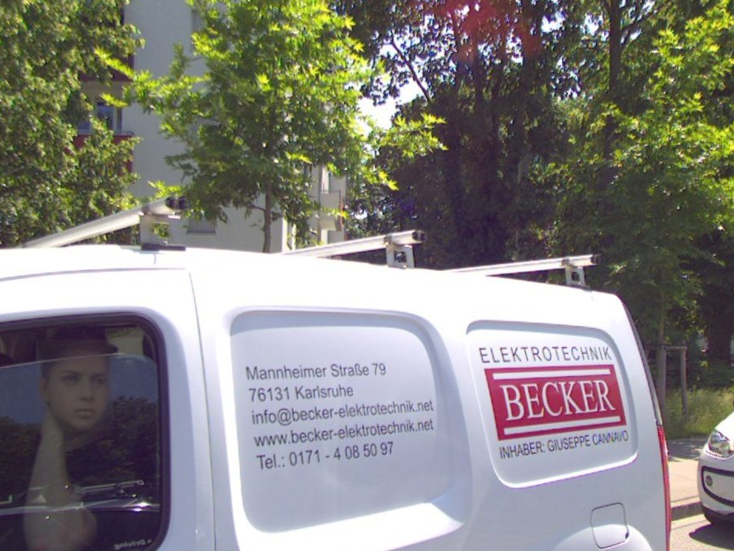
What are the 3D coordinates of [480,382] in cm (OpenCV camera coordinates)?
(36, 33, 261)

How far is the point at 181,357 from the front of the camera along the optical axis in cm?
188

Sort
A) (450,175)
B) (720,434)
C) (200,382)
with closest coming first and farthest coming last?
(200,382) < (720,434) < (450,175)

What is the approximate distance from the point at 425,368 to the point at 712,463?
16.8 feet

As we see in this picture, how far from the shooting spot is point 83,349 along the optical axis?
6.78 ft

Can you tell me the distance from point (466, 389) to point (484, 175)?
47.0 ft

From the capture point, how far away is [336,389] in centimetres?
222

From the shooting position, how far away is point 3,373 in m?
1.69

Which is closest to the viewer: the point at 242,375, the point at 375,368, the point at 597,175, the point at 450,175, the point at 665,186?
the point at 242,375

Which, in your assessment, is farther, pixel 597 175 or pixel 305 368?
pixel 597 175

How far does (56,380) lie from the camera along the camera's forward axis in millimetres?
1866

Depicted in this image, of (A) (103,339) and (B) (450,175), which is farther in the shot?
(B) (450,175)

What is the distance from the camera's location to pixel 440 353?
254 cm

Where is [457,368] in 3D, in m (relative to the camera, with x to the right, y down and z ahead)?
(0.28, 0.28, 2.54)

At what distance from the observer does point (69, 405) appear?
193 cm

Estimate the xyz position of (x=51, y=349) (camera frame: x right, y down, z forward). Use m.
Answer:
(-0.81, 0.18, 2.08)

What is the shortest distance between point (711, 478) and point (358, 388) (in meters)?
5.45

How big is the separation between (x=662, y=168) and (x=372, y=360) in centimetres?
1220

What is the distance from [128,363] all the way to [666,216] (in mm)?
12986

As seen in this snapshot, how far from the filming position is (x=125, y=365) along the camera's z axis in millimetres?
1972

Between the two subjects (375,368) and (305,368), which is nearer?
(305,368)

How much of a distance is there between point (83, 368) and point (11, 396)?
0.56 feet

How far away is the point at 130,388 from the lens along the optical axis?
2.01 meters
